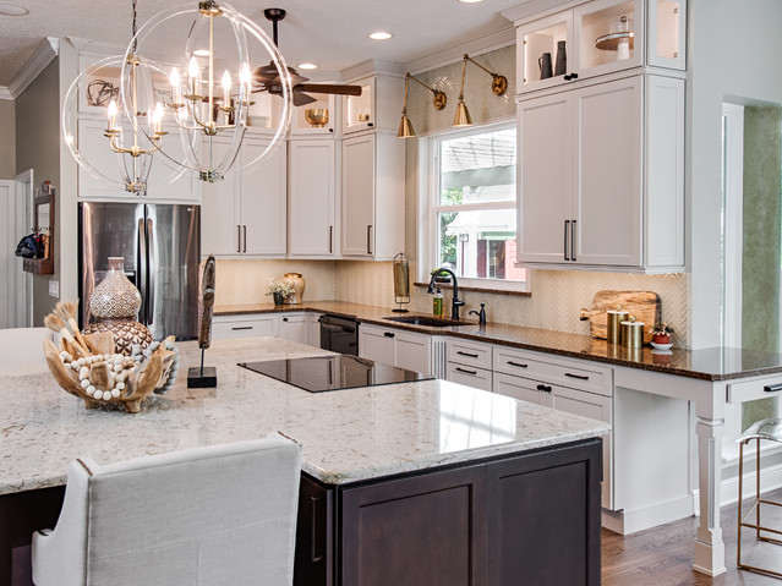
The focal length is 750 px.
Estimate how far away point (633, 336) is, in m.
3.869
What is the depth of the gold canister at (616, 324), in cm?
402.3
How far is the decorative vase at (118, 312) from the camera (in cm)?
252.5
